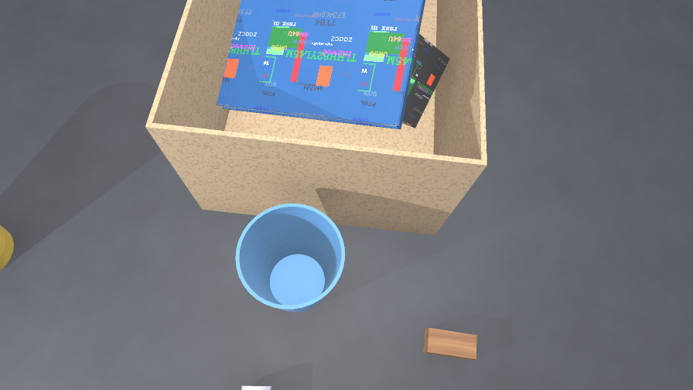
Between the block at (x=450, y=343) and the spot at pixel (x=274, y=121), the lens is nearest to the block at (x=450, y=343).
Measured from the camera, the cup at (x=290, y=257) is 467 mm away.
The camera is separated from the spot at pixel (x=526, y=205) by 509 mm.
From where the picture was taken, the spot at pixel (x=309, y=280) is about 458 mm away.
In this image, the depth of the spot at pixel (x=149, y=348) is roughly 428 mm.
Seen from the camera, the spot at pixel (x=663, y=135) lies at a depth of 557 mm.
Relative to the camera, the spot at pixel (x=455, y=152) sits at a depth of 417 mm.
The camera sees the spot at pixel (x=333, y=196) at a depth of 418 mm.
